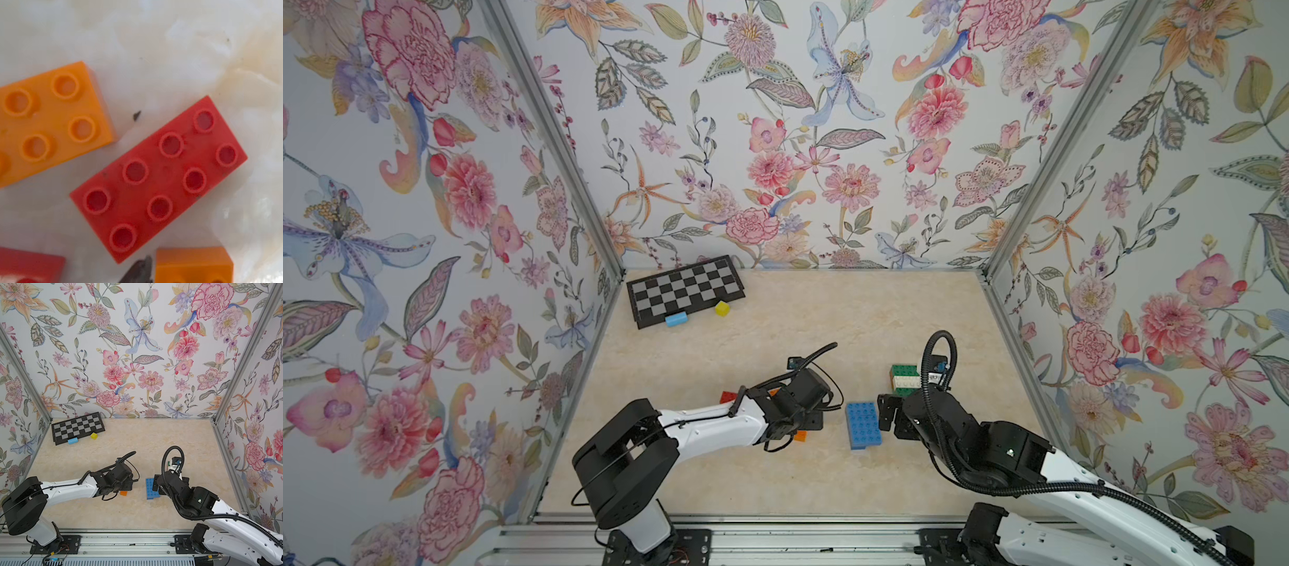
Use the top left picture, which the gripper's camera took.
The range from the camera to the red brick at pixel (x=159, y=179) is 12 cm.
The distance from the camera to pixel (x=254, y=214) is 14 cm.
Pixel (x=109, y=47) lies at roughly 14 cm from the camera.
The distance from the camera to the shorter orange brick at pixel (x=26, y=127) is 12 cm.
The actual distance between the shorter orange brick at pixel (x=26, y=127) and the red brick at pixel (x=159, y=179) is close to 5 cm.
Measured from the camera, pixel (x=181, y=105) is 14 cm away.
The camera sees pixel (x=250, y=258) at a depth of 14 cm.
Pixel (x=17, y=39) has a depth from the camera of 14 cm.
